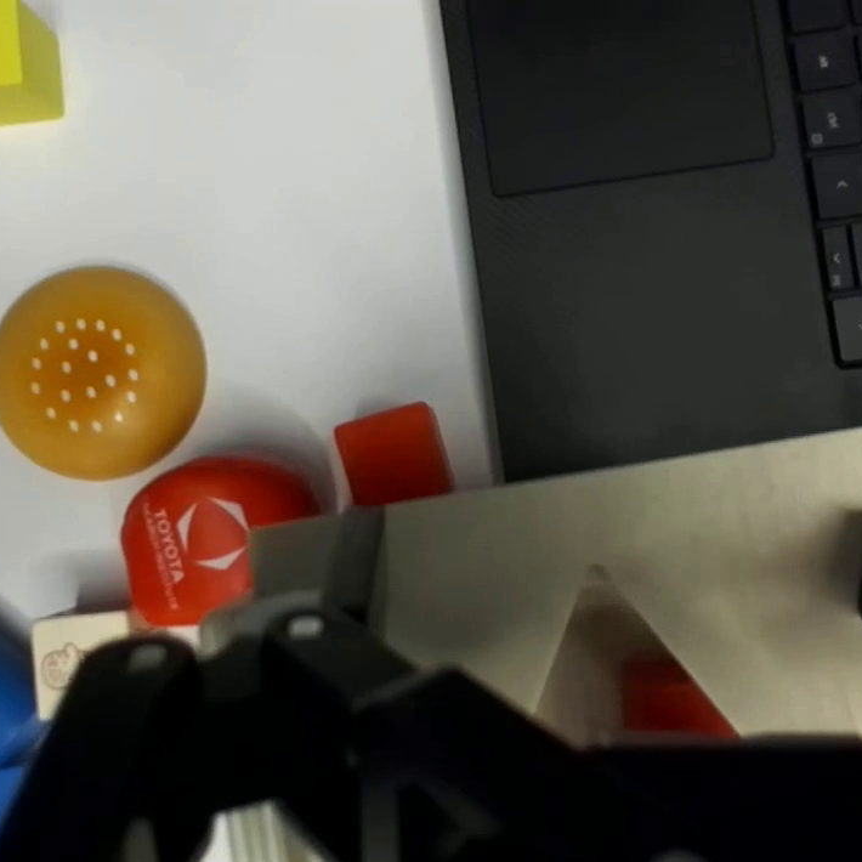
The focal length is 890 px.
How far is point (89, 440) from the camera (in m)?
0.281
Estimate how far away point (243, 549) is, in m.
0.250
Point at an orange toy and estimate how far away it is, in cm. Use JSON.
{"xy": [94, 350], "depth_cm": 27.9}
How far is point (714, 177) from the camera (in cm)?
28.6
